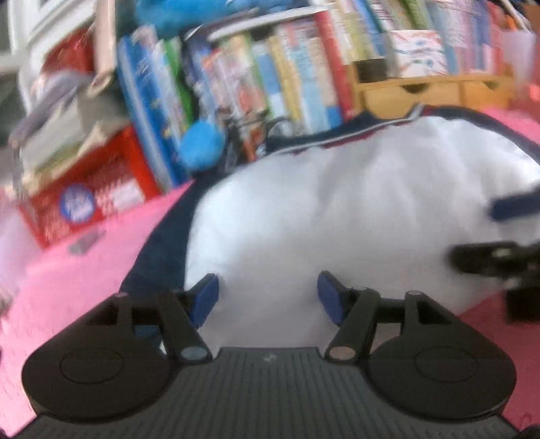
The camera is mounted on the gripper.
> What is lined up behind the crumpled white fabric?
a row of books
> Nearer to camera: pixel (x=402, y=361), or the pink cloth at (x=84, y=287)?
pixel (x=402, y=361)
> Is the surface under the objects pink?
Yes, the surface is pink.
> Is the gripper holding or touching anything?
it seems to be touching the white cloth
